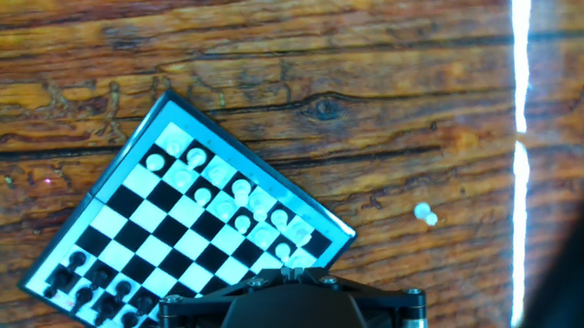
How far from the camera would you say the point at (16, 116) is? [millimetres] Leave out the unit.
334
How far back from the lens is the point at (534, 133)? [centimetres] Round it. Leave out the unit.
40
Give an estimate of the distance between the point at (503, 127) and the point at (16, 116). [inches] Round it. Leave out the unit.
17
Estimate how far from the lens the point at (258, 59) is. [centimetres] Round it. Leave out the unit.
35
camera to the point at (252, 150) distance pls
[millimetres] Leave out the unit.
367
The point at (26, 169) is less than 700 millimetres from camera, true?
Yes.
